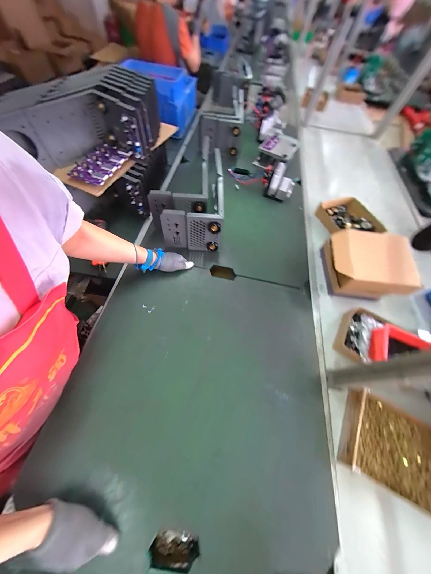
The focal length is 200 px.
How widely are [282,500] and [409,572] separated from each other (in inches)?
11.18

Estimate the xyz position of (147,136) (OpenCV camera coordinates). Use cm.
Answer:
(-23.7, -52.9, 70.5)

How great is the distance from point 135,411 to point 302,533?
14.53 inches

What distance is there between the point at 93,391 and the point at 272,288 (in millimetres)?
547

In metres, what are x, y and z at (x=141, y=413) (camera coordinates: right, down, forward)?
(-0.160, 0.275, 0.437)

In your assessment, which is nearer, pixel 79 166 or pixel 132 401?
pixel 132 401

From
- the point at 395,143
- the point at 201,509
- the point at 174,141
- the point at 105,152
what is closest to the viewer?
the point at 201,509

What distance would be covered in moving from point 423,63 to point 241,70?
1187mm

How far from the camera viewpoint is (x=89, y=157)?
0.656 metres

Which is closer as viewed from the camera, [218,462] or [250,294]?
[218,462]

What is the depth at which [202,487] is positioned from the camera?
0.383 m

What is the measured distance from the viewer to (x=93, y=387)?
43.9cm

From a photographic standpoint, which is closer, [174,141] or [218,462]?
[218,462]

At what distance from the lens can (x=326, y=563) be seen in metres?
0.332

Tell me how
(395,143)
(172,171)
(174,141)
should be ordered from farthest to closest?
(395,143)
(174,141)
(172,171)

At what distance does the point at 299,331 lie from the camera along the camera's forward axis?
22.82 inches

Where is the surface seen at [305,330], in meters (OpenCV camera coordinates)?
(0.263, 0.129, 0.587)

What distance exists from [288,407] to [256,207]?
0.780m

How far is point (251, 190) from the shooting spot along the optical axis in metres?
0.910

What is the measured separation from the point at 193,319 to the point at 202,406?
0.211m

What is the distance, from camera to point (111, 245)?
0.481 metres

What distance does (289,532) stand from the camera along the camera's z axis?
0.349 meters

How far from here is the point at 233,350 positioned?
52.8 cm
